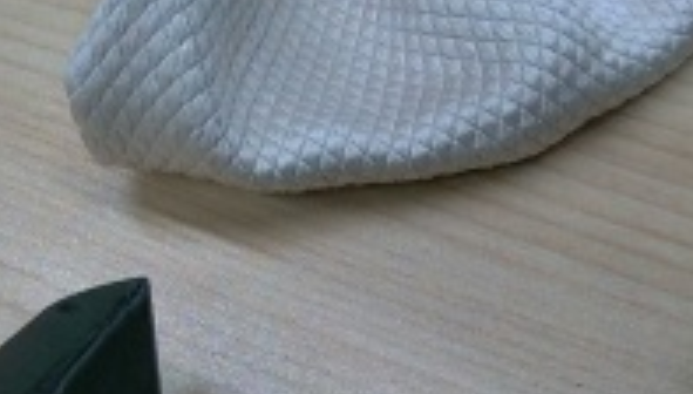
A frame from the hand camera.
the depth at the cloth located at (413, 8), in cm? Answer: 12.9 cm
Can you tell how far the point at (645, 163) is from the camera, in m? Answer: 0.119 m
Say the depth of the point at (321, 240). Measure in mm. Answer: 115 mm
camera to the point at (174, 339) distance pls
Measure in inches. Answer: 4.2 in
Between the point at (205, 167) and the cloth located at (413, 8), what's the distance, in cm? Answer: 4.4 cm
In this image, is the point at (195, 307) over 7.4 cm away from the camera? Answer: Yes
